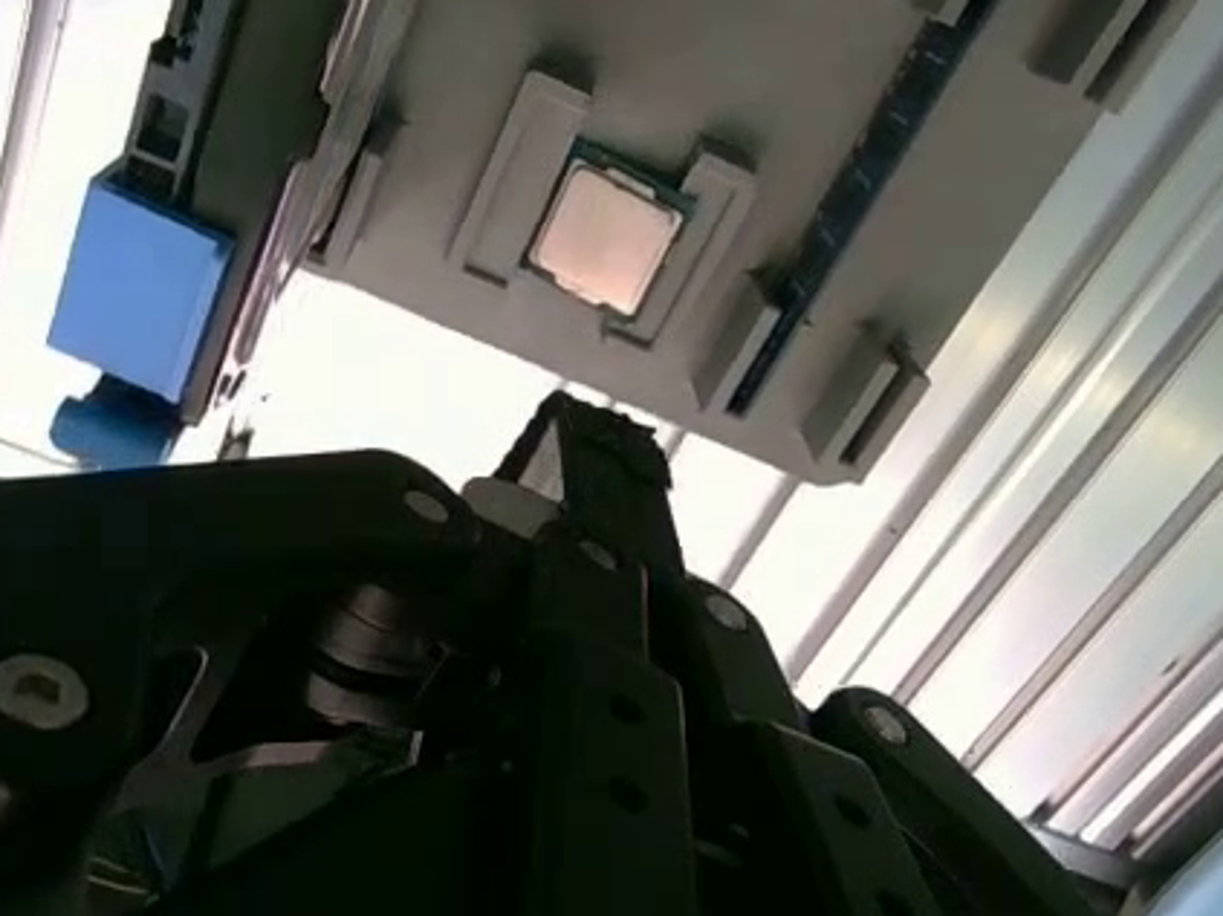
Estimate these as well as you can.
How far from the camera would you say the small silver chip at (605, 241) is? about 11.8 inches
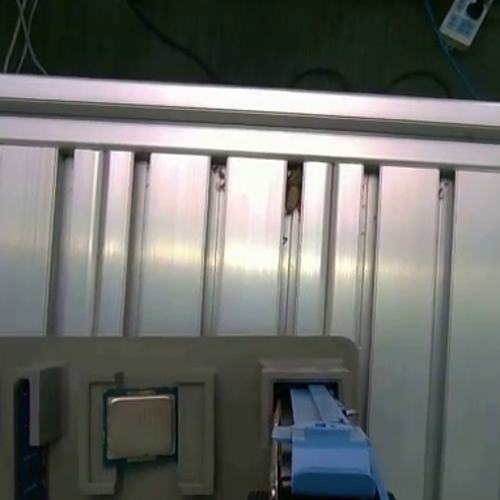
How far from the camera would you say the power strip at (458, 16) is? about 44.0 inches
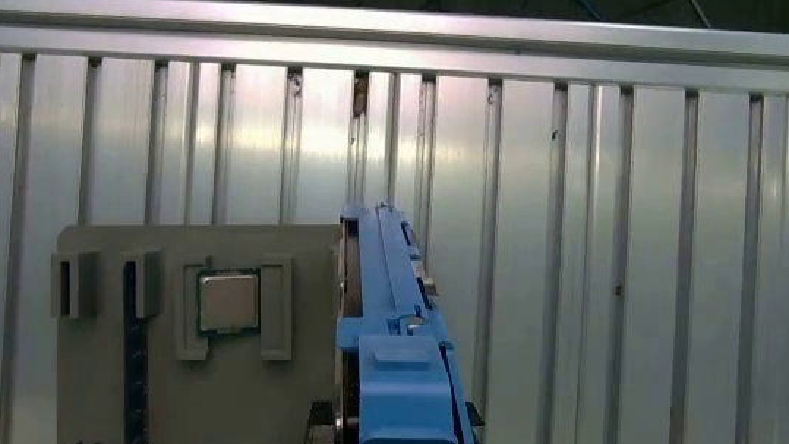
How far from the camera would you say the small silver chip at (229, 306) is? about 12.8 inches
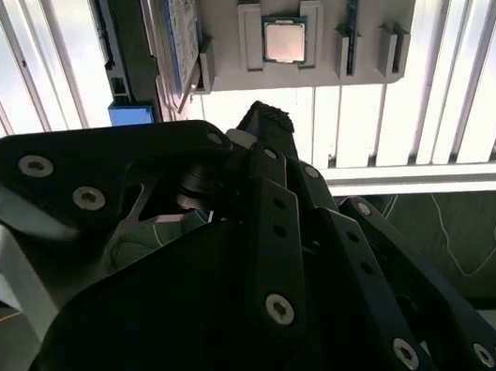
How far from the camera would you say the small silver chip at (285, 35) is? about 11.5 inches
